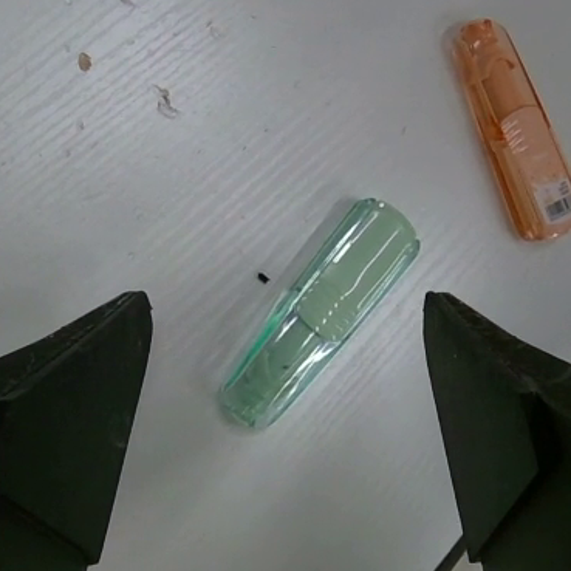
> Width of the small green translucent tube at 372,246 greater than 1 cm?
Yes.
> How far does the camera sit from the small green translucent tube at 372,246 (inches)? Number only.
7.8
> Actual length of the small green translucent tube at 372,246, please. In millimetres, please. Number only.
84
